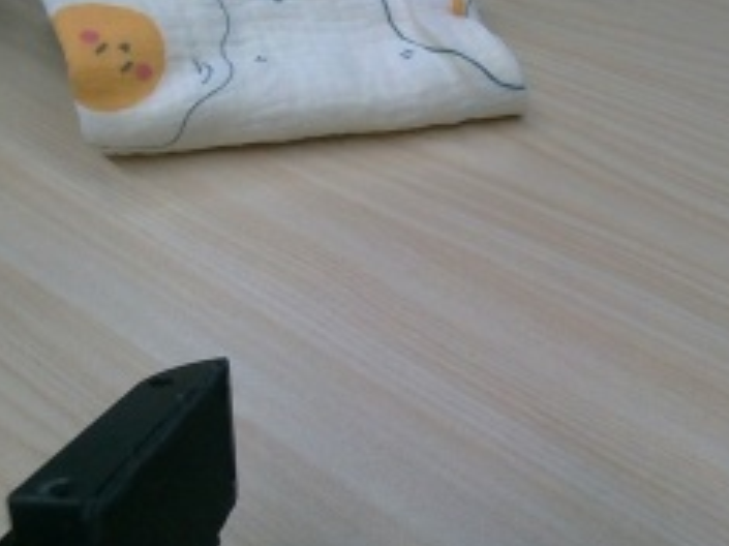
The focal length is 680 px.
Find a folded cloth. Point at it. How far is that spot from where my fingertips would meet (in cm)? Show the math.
Where the fingertips would meet: at (480, 383), depth ~ 11.2 cm
Folded cloth: at (283, 48), depth ~ 22.3 cm
Ahead = object depth - fingertip depth = 22.3 - 11.2 = 11.1 cm
Right of the fingertips ~ -5.6 cm
Down from the fingertips ~ -10.5 cm
Distance = sqrt(ahead**2 + right**2 + down**2) = sqrt(11.1**2 + (-5.6)**2 + (-10.5)**2) = 16.3 cm
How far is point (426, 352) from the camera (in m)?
0.181
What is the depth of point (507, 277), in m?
0.201
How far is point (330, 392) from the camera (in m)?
0.171
